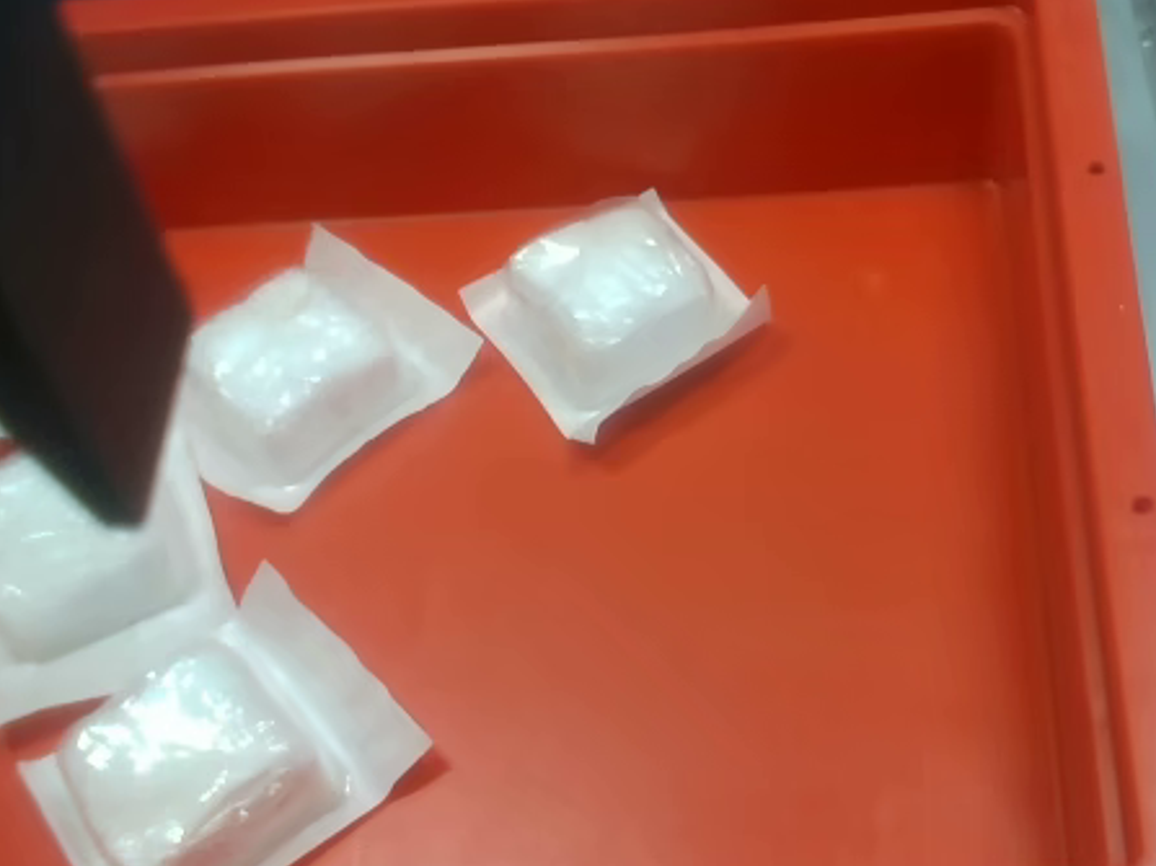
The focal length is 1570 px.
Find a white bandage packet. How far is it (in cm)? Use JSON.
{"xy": [259, 738], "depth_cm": 38.4}
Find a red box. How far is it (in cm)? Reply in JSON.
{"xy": [800, 681], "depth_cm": 41.1}
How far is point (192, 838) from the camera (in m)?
0.378
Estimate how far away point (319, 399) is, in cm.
44.9
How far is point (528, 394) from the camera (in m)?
0.470
